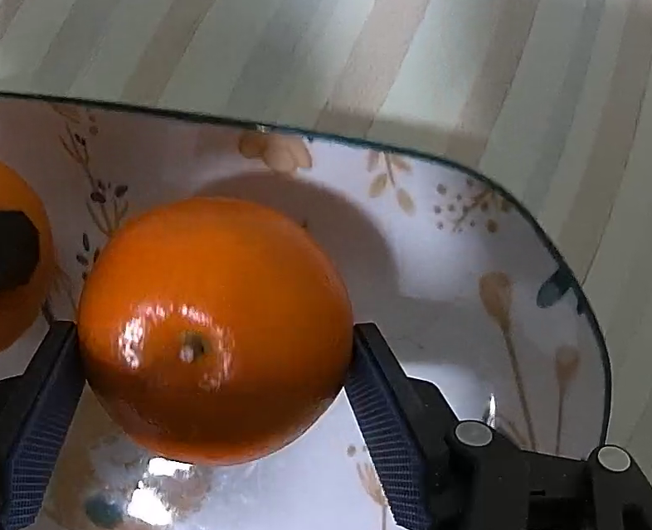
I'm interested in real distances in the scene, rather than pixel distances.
The segment joining the spot at pixel column 298, row 231 and the spot at pixel column 197, row 213 has a length of 2.2 centimetres.
In camera coordinates, the spot at pixel column 21, row 43 has a depth of 15.6 centimetres.
The range from the camera to the spot at pixel column 215, row 67 is 15.1 centimetres.
Of the two, the spot at pixel column 298, row 94 and the spot at pixel column 298, row 231, the one nearest the camera is the spot at pixel column 298, row 231.
From the camera's viewpoint, the closer of the spot at pixel column 197, row 213 and the spot at pixel column 622, row 152 is the spot at pixel column 197, row 213.
Along the camera's viewing axis, the spot at pixel column 405, row 21 is 14.7 centimetres out.
